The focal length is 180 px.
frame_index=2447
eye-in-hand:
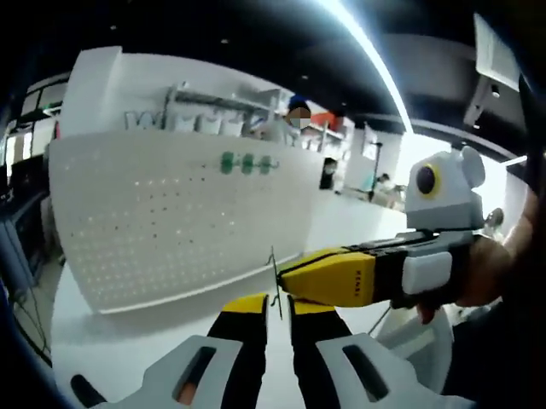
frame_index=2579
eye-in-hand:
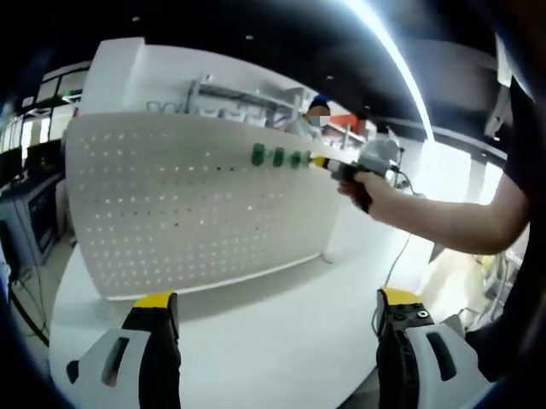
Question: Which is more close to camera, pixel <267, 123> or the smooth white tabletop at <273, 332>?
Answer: Pretty sure it's the smooth white tabletop at <273, 332>.

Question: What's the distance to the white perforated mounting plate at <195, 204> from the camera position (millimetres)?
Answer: I'd estimate 304 millimetres.

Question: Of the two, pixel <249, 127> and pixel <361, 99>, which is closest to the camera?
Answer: Pixel <249, 127> is closer.

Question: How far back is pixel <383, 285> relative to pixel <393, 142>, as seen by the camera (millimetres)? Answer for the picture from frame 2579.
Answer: I'd say 216 millimetres.

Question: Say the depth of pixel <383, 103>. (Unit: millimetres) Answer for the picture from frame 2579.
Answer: The depth is 3002 millimetres.

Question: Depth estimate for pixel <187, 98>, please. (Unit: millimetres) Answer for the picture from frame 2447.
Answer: About 1892 millimetres from the camera.

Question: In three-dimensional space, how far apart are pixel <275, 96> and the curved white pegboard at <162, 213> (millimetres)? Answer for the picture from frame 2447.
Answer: Close to 2960 millimetres.

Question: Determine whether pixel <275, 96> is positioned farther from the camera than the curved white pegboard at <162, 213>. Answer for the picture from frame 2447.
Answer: yes

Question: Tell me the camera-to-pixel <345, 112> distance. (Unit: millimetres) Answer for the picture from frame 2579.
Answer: I'd estimate 3807 millimetres.

